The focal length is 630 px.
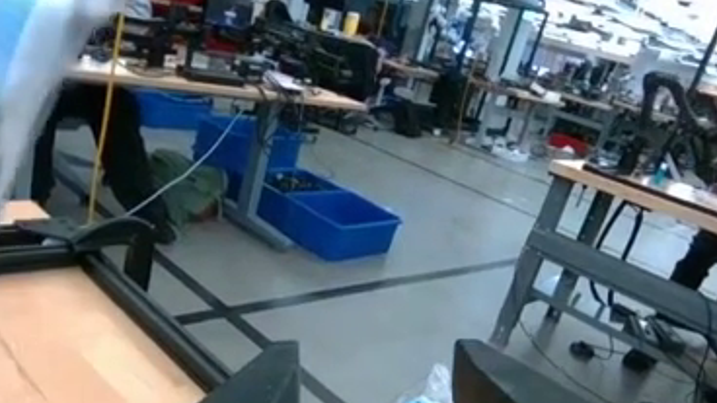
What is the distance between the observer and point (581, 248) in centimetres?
251.0

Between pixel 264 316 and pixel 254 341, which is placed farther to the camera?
pixel 264 316

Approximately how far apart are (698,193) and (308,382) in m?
1.622

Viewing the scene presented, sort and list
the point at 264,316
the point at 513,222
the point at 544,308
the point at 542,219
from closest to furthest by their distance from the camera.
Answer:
the point at 264,316
the point at 542,219
the point at 544,308
the point at 513,222

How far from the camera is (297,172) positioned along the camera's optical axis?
11.628ft

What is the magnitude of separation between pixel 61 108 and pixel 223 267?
91.6 centimetres

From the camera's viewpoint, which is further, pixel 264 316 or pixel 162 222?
pixel 162 222

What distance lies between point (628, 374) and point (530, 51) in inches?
140.11

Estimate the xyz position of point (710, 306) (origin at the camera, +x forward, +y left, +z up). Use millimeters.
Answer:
(2247, -1220, -371)

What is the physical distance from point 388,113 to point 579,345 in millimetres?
3512

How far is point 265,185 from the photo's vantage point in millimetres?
3281

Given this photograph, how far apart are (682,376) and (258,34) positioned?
2.593m

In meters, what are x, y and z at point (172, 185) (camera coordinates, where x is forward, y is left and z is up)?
(2.864, 0.861, 0.070)

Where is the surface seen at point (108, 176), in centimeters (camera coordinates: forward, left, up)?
(262.3, 106.7, 10.7)

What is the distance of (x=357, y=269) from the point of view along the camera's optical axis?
3.093m

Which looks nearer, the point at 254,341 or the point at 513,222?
the point at 254,341

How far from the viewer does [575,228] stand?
298.7 cm

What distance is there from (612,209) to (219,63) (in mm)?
1918

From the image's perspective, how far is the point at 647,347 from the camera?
99.48 inches

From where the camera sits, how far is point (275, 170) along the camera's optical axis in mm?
3497

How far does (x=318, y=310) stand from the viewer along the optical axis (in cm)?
256.2

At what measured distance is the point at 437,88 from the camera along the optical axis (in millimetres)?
5886

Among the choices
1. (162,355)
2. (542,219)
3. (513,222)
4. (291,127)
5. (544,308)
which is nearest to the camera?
(162,355)
